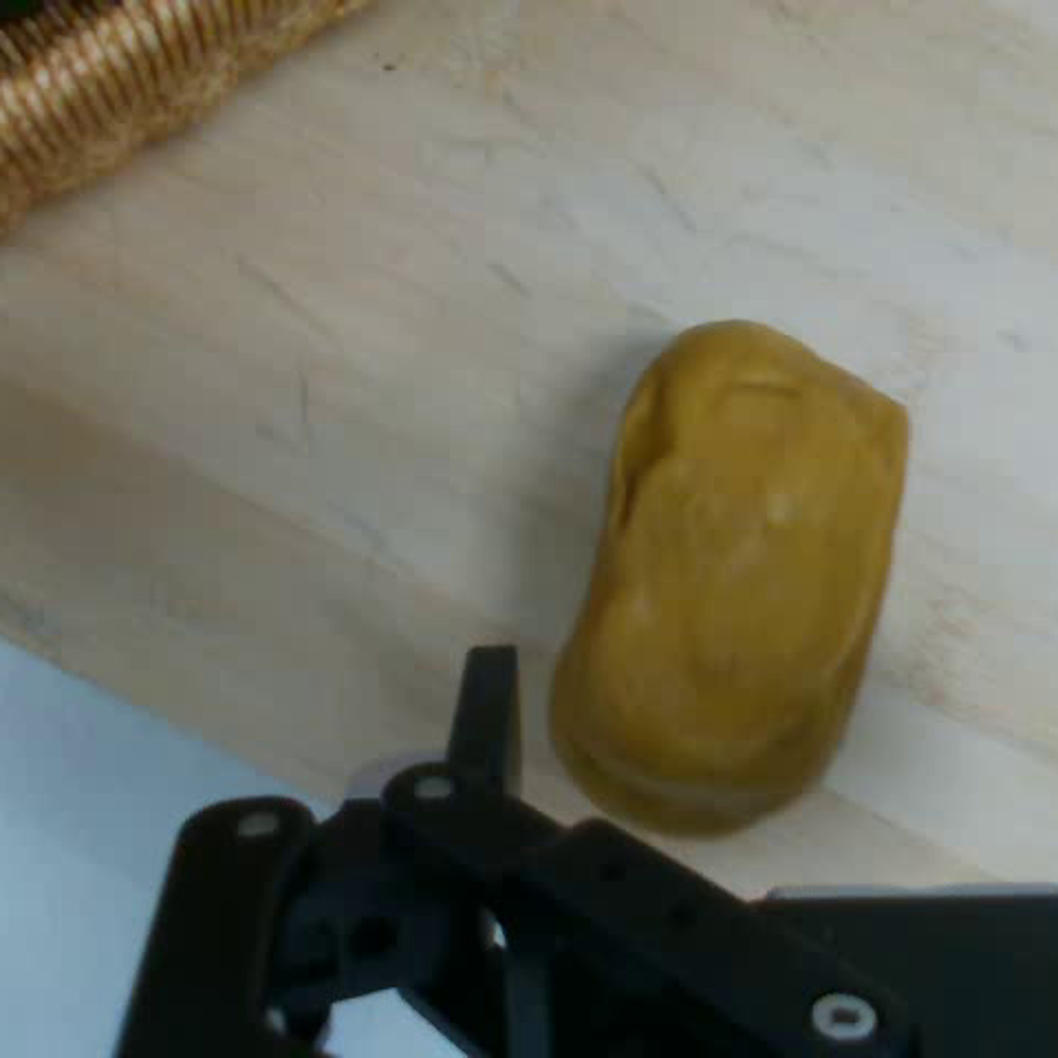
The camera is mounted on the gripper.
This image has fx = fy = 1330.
(1) How long is the yellow-brown potato from one end to the other in inches? A rough figure will do. Write numbers in words.
Solution: four inches
(2) I need the width of the yellow-brown potato. Use inches. A rough figure will do. Write numbers in words.
Solution: two inches
